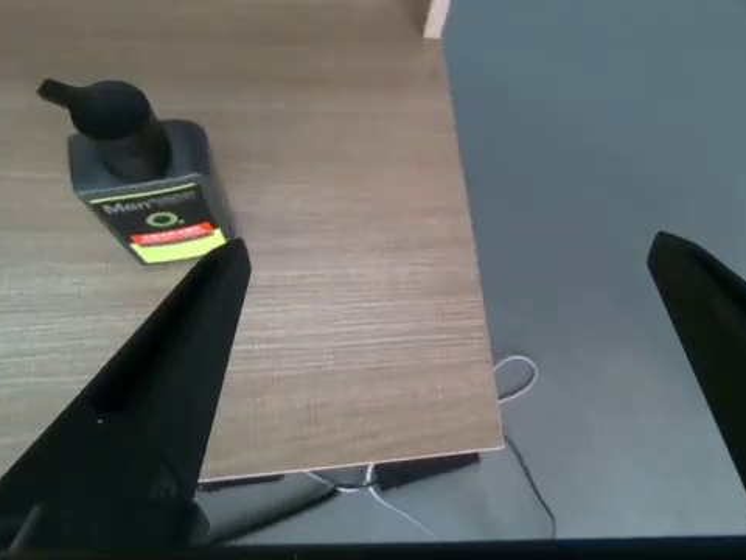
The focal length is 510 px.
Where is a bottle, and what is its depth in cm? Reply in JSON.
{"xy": [148, 189], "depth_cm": 24.8}
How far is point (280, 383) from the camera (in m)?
0.30
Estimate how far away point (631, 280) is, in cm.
120.4
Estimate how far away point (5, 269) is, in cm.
29.4
